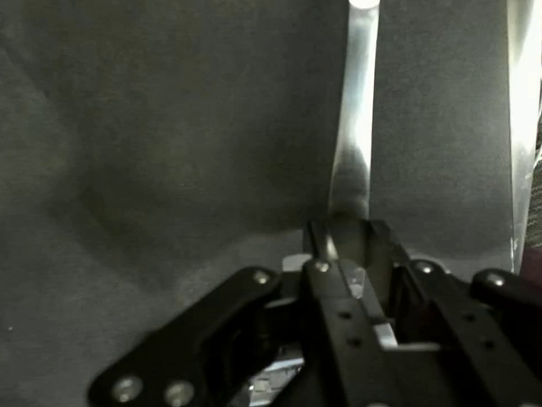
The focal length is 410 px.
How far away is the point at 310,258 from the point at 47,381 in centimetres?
19.0

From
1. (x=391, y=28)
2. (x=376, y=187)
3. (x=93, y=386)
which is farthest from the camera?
(x=376, y=187)

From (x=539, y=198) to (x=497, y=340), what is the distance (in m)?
1.299

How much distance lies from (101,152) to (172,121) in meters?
0.036

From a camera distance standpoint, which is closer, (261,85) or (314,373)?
(314,373)

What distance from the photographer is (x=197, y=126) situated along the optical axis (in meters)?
0.181

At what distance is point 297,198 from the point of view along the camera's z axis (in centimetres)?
19.3

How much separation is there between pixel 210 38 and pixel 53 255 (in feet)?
0.428

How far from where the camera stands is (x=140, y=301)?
21.6cm

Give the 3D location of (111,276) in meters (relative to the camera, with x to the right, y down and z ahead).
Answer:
(-0.081, 0.037, 0.211)

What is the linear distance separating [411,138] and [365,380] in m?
0.131

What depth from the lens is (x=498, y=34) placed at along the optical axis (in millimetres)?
165

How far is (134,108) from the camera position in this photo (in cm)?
17.9

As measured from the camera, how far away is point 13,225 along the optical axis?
0.660 ft

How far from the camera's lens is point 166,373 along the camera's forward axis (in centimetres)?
8.3

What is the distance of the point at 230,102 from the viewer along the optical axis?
0.177 metres

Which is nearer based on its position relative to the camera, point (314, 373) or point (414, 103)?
point (314, 373)

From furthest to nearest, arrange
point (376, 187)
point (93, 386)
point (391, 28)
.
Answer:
1. point (376, 187)
2. point (391, 28)
3. point (93, 386)

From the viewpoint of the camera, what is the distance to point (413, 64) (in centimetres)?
17.0

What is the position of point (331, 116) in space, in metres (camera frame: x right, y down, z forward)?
(0.026, -0.038, 0.179)

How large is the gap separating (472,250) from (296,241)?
0.086 meters

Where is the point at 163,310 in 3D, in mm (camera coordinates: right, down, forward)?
(-56, 56, 218)
